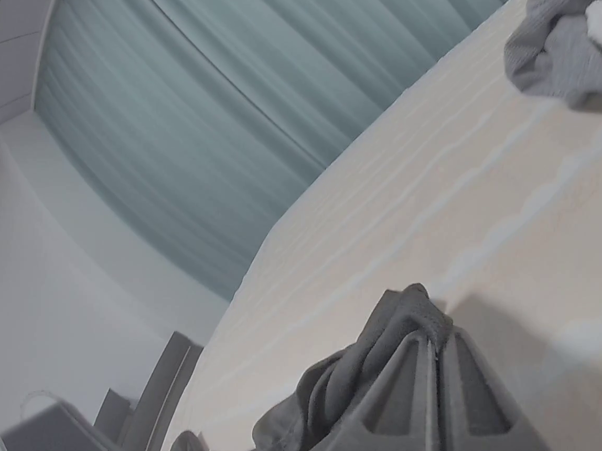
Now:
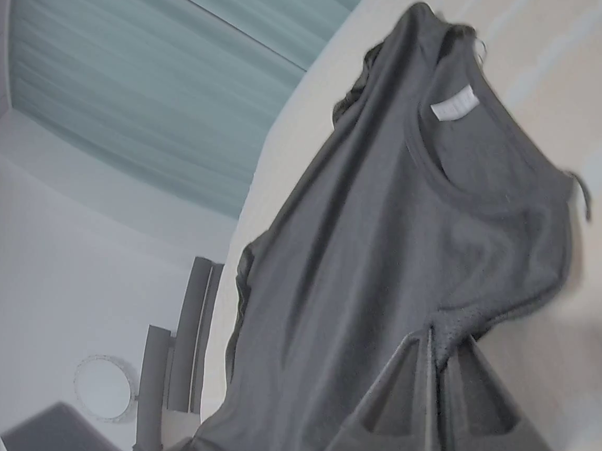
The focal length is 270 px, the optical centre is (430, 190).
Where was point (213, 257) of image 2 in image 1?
[193, 337]
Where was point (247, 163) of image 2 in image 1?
[248, 248]
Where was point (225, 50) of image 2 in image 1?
[243, 127]
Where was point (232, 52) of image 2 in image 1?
[250, 131]
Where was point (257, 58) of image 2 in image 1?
[275, 143]
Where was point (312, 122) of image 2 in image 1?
[297, 293]
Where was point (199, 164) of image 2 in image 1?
[198, 235]
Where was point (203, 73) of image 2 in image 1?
[217, 146]
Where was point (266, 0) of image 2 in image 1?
[293, 83]
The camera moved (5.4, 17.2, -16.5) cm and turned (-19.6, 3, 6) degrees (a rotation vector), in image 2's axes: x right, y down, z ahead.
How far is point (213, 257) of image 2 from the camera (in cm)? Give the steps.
Same point in image 1: (193, 337)
Lens distortion: too large to triangulate
Depth ≈ 183.2 cm
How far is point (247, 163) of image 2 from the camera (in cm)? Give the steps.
Same point in image 1: (248, 248)
Lens distortion: too large to triangulate
Depth ≈ 175.9 cm
